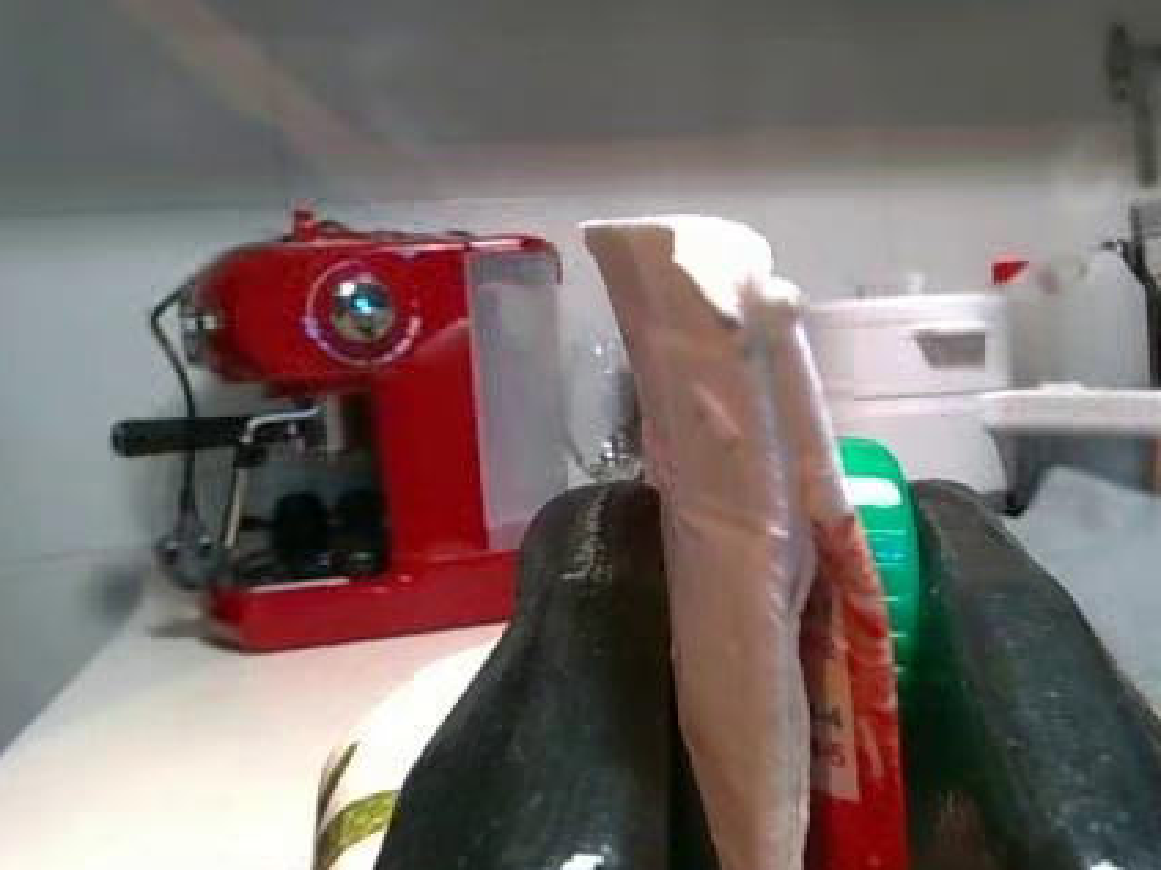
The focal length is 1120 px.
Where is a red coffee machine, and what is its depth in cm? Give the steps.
Position in the image: (407, 456)
Edges: (113, 435), (560, 423)
Size in pixels = sqrt((560 - 113)^2 + (435 - 423)^2) = 447 px
True size ≈ 31.3 cm
Distance from the camera = focal length * true size / size in pixels = 1120 * 31.3 / 447 = 78.4 cm
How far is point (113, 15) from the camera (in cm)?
88.8
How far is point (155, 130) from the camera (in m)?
0.901
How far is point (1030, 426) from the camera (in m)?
0.832
